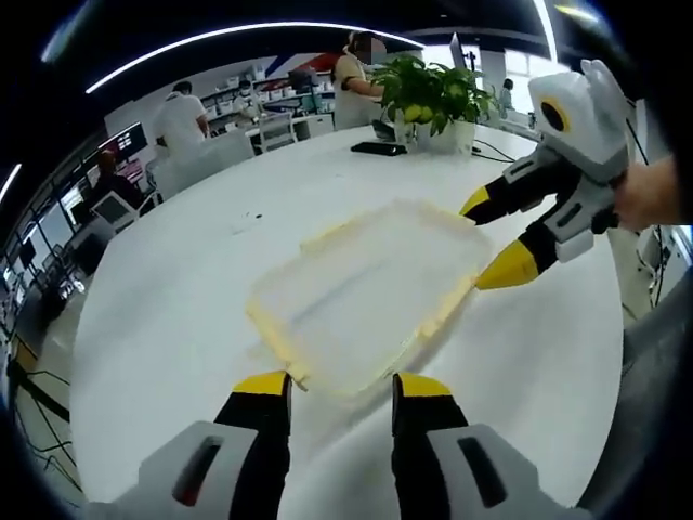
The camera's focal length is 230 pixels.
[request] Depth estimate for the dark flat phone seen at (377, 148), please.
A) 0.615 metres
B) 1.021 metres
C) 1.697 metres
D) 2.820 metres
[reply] A
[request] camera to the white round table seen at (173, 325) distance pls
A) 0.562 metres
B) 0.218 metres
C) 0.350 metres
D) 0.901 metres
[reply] B
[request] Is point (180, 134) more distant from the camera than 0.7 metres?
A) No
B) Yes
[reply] B
